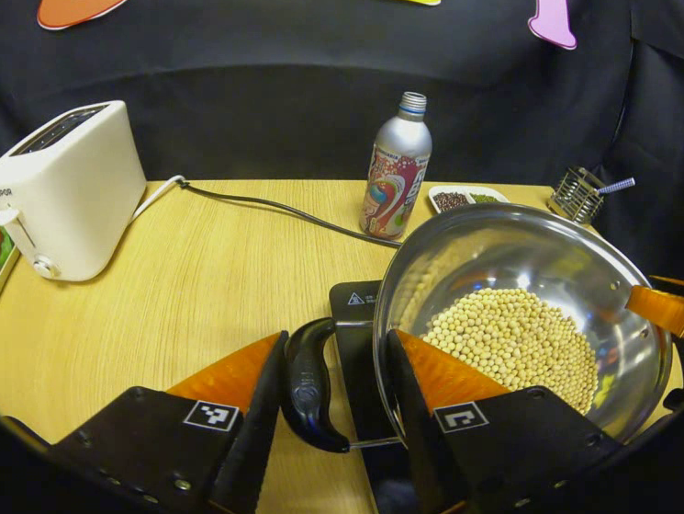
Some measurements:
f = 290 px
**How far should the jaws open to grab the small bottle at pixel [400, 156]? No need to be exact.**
About 5 centimeters

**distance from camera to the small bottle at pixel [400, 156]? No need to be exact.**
About 27 centimeters

